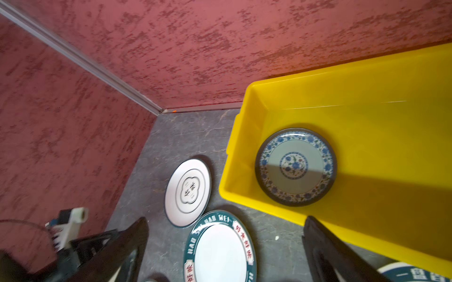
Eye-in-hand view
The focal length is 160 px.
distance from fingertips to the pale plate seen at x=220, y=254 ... 12 in
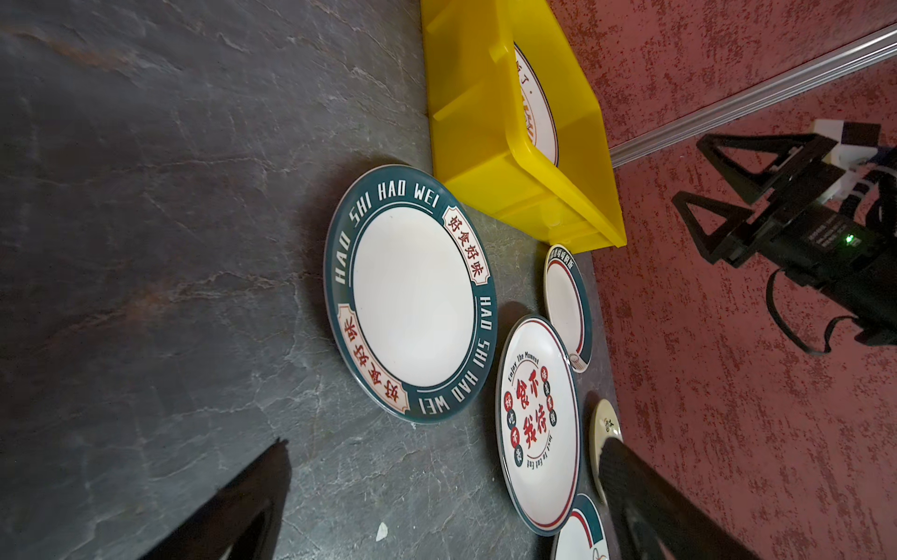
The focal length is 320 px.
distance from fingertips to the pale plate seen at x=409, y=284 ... 6 in
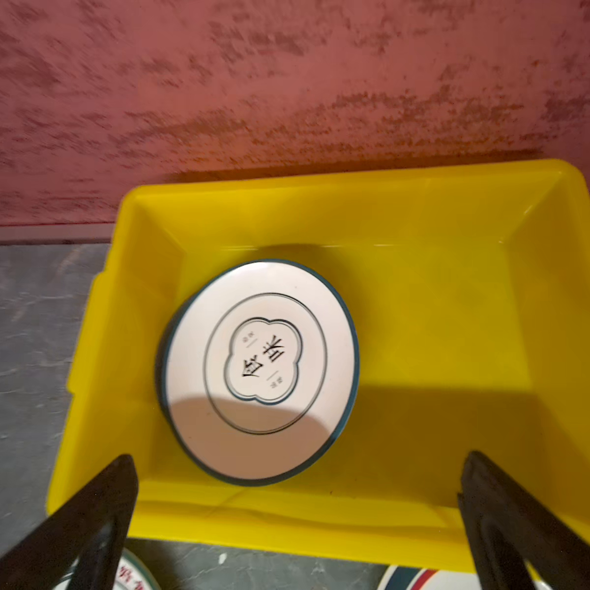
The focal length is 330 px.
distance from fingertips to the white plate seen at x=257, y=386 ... 8 in
